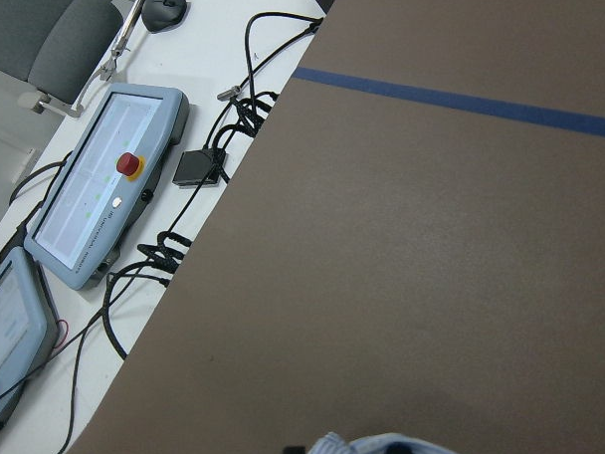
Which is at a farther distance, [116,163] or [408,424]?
[116,163]

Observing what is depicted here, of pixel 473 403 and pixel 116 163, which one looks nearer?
pixel 473 403

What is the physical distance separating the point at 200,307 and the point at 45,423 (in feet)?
1.221

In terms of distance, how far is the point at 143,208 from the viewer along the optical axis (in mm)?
608

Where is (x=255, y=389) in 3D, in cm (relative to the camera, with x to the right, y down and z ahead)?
(-2.9, 9.8, 27.9)

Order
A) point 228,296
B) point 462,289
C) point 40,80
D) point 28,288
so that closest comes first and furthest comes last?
1. point 462,289
2. point 228,296
3. point 28,288
4. point 40,80

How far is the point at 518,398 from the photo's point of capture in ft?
0.652

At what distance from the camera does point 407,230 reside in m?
0.261

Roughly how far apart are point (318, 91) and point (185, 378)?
0.230 metres

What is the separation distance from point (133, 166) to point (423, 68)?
41.4cm

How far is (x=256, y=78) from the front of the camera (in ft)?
1.930

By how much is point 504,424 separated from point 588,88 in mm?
171

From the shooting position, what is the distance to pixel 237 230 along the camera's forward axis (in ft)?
1.121

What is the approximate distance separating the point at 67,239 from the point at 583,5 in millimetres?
638

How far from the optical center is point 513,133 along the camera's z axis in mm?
248

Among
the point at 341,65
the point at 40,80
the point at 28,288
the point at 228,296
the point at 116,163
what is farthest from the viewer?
the point at 40,80

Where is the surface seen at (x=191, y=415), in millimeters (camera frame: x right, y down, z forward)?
(-72, 122, 298)

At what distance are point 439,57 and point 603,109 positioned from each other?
10.7 cm

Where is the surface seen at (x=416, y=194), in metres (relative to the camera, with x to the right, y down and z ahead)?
(0.066, -0.019, 0.268)

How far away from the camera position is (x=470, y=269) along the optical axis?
9.16 inches

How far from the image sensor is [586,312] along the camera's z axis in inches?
7.74

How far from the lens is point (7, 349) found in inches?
24.38
